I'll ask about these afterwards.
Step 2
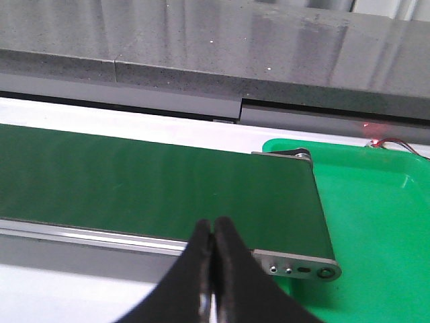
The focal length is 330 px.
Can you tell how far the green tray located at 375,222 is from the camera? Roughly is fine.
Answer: Approximately 44 cm
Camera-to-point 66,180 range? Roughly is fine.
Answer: Approximately 36 cm
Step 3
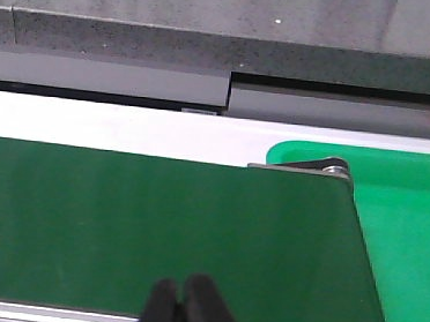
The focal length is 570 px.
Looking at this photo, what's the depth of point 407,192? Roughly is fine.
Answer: Approximately 54 cm
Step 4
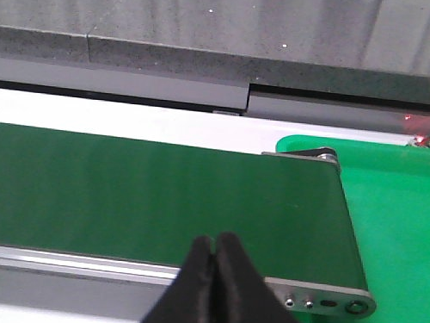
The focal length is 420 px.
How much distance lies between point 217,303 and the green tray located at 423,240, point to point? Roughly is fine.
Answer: Approximately 42 cm
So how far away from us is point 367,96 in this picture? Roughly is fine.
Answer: Approximately 58 cm
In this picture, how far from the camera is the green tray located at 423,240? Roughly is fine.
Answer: Approximately 45 cm
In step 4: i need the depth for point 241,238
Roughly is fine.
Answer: Approximately 33 cm
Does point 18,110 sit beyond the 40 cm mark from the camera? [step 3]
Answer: Yep
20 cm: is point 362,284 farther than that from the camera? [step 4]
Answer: Yep
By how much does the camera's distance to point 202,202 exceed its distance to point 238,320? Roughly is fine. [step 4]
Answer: Approximately 29 cm
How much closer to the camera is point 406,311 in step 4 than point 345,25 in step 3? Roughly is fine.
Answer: 24 cm
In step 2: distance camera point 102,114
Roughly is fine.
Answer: Approximately 61 cm
